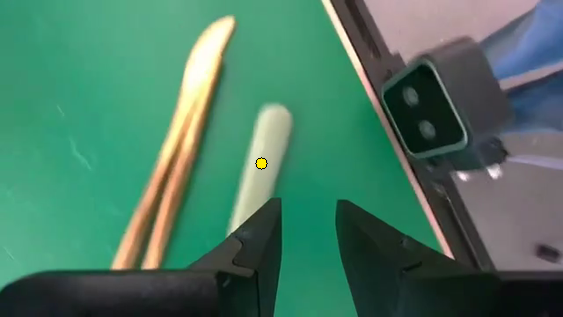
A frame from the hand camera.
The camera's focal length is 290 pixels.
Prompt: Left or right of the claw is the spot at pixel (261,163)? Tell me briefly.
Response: left

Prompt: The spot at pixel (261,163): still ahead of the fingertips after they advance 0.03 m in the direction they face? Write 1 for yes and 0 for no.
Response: 1

